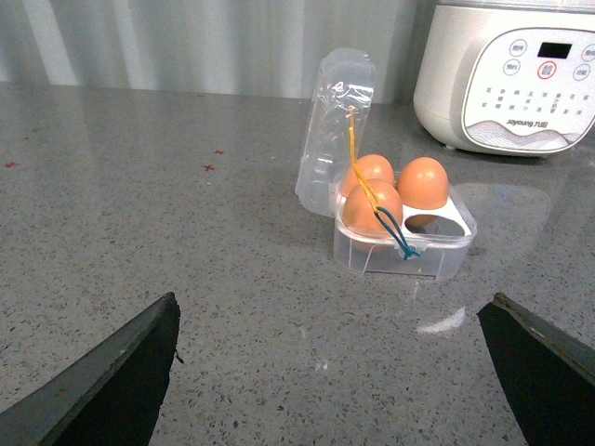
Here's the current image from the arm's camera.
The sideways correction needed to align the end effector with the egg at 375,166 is 5 centimeters to the right.
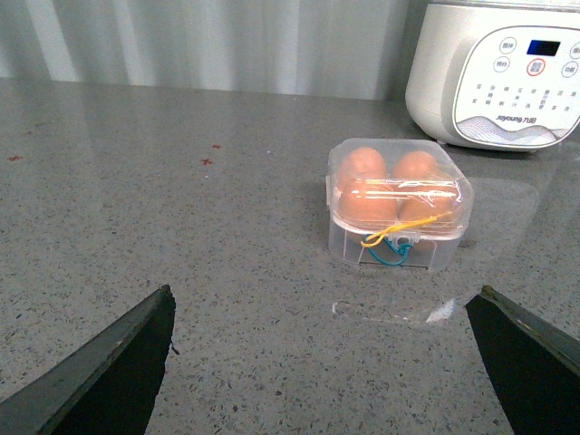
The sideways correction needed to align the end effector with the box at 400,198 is 7 centimeters to the right.
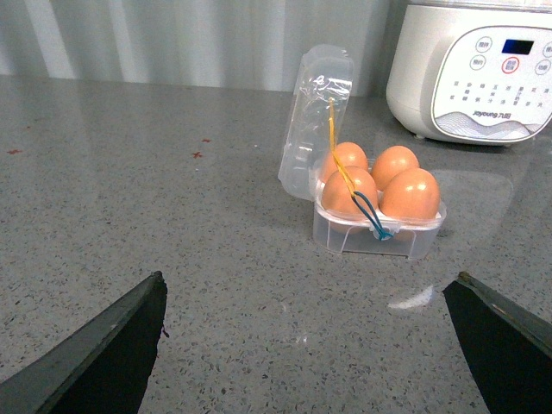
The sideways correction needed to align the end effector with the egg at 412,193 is 9 centimeters to the right.
